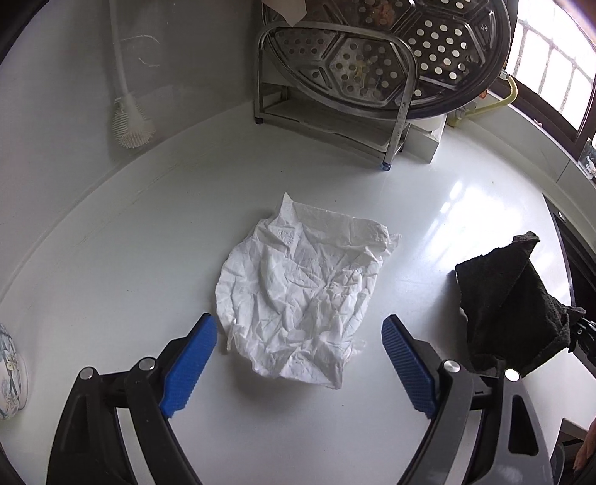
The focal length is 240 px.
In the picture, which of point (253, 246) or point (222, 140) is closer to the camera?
point (253, 246)

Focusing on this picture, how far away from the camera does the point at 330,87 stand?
9.85 inches

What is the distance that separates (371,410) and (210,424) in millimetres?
102

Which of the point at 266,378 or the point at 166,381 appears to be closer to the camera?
the point at 166,381

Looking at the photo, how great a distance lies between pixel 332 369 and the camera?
0.10 meters

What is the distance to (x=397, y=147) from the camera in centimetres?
25.4

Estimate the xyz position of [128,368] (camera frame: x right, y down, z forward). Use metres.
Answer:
(-0.123, 0.088, 0.119)

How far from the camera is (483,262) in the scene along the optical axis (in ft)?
0.49

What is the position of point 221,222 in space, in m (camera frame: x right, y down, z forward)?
(-0.069, -0.019, 0.206)

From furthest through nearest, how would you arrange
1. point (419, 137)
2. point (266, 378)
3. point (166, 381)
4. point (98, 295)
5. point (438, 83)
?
point (419, 137)
point (438, 83)
point (98, 295)
point (266, 378)
point (166, 381)

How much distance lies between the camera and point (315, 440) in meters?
0.10

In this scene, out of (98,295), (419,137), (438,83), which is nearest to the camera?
(98,295)

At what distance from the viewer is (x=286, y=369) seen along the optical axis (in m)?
0.10

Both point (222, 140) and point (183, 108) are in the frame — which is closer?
point (183, 108)

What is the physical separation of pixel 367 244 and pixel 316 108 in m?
0.25

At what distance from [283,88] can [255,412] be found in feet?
1.36

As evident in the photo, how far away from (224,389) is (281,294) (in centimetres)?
7.7

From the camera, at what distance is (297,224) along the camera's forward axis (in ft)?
0.64

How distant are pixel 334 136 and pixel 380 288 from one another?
0.21 metres

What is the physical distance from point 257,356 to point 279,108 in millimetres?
345

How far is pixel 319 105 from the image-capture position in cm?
32.6

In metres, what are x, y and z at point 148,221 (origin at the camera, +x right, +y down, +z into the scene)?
(-0.151, -0.023, 0.204)

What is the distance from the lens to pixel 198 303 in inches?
6.19
